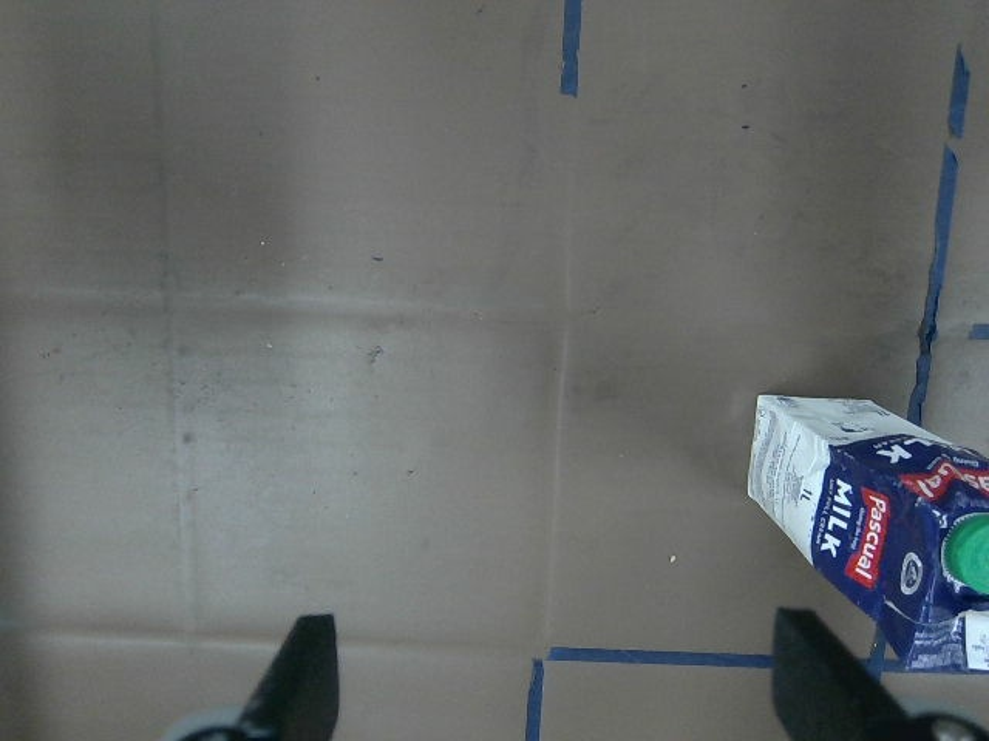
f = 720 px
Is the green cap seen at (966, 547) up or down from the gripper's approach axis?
Down

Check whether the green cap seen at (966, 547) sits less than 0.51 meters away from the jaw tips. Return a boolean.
True

